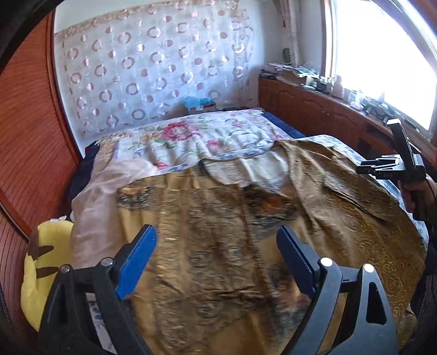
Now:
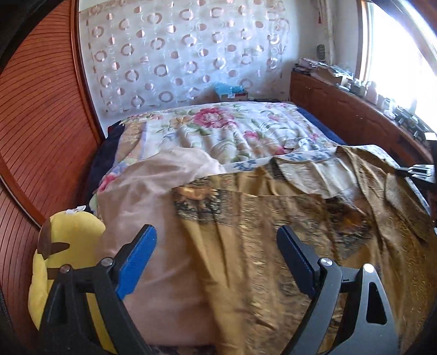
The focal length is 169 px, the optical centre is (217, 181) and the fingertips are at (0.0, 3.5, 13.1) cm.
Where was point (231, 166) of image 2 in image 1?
[167, 170]
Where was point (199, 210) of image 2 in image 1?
[131, 201]
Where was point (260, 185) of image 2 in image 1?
[185, 182]
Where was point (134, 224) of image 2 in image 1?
[90, 215]
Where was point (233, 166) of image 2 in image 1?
[169, 169]
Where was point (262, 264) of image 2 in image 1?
[174, 240]
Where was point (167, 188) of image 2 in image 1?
[114, 189]
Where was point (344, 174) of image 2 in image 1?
[274, 164]
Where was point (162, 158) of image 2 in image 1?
[113, 168]
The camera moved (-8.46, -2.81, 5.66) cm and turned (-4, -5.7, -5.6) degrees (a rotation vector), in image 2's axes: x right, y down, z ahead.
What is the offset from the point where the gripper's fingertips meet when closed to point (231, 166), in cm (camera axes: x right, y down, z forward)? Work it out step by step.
Match in image 1: (167, 170)
Lens distortion: small
Corrected for the turn = (167, 170) rotated by (4, 5.7, 5.6) degrees = (186, 155)
Parallax in x = 186 - 231 = -45 px
Pixels from centre = 186 - 217 = -31 px
Depth = (focal length · move right - pixels from centre · move ahead) / parallax = (169 · (-8.46) - (-31) · 5.66) / (-45) = (-1429.74 - (-175.46)) / (-45) = -1254.28 / (-45) = 27.9 cm
Right of the camera = (x - centre x) · depth / focal length = (231 - 217) · 27.9 / 169 = 2.3 cm
Down from the camera = (y - centre y) · depth / focal length = (166 - 181) · 27.9 / 169 = -2.5 cm
From the fingertips = (right, down, depth) - fingertips = (2.3, -2.5, 27.9) - (0.0, 3.5, 13.1) = (2.3, -6.0, 14.8) cm
Between the fingers? no
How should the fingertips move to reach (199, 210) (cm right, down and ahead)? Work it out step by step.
Match in image 1: (131, 201)
Lens distortion: too large to triangulate
Estimated depth ≈ 17.5 cm
Right of the camera = (x - centre x) · depth / focal length = (199 - 217) · 17.5 / 169 = -1.9 cm
Down from the camera = (y - centre y) · depth / focal length = (210 - 181) · 17.5 / 169 = 3.0 cm
From the fingertips = (right, down, depth) - fingertips = (-1.9, 3.0, 17.5) - (0.0, 3.5, 13.1) = (-1.9, -0.5, 4.4) cm
Between the fingers? no
